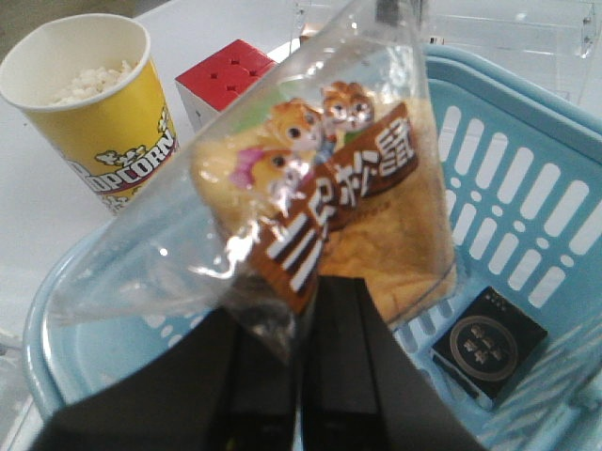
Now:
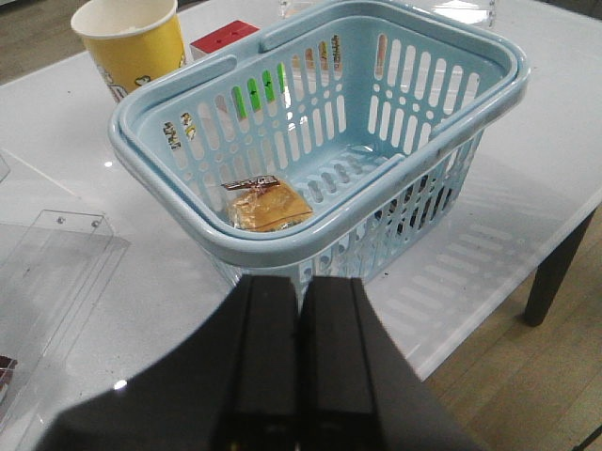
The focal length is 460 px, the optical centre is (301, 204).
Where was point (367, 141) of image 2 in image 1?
hidden
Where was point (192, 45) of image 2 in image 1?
[178, 81]
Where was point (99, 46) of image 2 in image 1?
[41, 119]
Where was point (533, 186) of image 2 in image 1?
out of view
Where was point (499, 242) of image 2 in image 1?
out of view
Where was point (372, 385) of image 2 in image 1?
on the gripper
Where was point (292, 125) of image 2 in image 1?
hidden
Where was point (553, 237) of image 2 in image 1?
out of view
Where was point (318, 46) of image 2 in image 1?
hidden
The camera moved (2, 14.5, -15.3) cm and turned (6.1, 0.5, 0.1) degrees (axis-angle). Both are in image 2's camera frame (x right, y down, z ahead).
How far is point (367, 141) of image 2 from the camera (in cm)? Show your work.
Same point in image 1: hidden, so can't triangulate
Estimated depth ≈ 58.9 cm
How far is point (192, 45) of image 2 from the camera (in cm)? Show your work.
Same point in image 1: (178, 81)
Lens distortion: small
Without the rotation = (178, 81) rotated by (-6.1, -0.5, -0.1) degrees = (176, 132)
Disparity in y = 132 - 45 = 87 px
Pixels from centre = 132 - 204 = -72 px
Depth = (focal length * move down - pixels from centre * move ahead) / disparity = (460 * 14.5 - (-72) * (-15.3)) / 87 = (6670 - 1101.6) / 87 = 5568.4 / 87 = 64.0 cm
